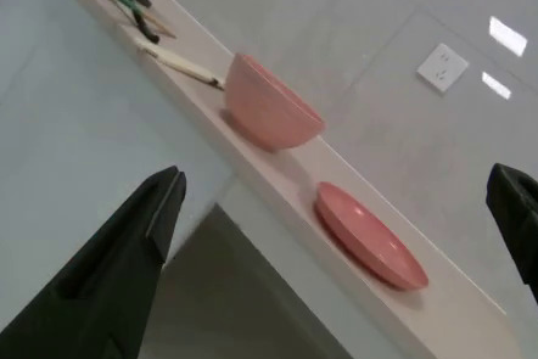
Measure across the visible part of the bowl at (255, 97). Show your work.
Real span ≈ 13.2 cm
Edges: (228, 70), (302, 144)
Span in pixels = √((302 - 228)² + (144 - 70)²) = 105 px
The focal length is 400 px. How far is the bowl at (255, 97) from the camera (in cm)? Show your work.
Depth = focal length · real span / span in pixels = 400 · 13.2 / 105 = 50.3 cm
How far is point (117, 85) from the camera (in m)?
0.543
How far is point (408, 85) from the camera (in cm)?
99.5
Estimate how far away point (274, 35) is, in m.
1.165
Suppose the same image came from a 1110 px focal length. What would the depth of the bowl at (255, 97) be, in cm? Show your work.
Depth = focal length · real span / span in pixels = 1110 · 13.2 / 105 = 139.5 cm
